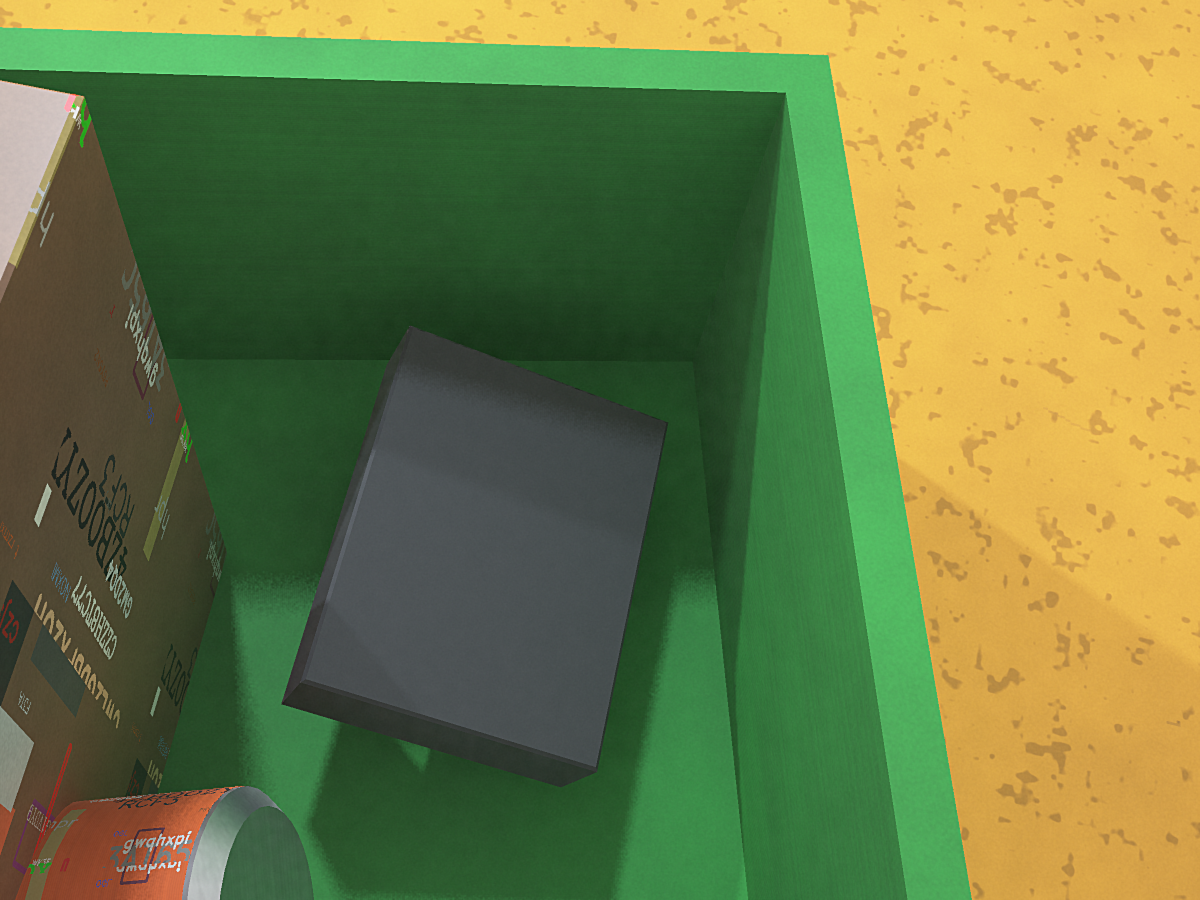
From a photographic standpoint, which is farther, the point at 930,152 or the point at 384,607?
the point at 930,152

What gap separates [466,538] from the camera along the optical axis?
0.33 meters

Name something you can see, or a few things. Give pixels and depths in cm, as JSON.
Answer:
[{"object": "box", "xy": [482, 564], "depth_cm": 32.5}]

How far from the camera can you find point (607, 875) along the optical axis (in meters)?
0.34

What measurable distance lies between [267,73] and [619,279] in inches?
4.39

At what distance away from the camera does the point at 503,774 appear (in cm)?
35.2

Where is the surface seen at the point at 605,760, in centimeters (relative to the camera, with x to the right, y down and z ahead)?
(0.1, 7.8, 35.7)

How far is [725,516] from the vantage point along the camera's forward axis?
36.9cm

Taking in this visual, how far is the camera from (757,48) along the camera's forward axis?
0.47 meters

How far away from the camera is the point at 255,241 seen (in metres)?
0.34

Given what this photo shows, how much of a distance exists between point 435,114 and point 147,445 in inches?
3.70

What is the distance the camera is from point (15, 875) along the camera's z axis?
24.5 cm

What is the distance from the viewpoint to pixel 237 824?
0.839 ft

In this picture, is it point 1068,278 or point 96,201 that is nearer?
point 96,201

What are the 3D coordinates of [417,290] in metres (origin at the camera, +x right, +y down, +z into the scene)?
(-0.047, -0.041, 0.369)

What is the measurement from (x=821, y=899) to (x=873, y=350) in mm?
110

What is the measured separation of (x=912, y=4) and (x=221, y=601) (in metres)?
0.31
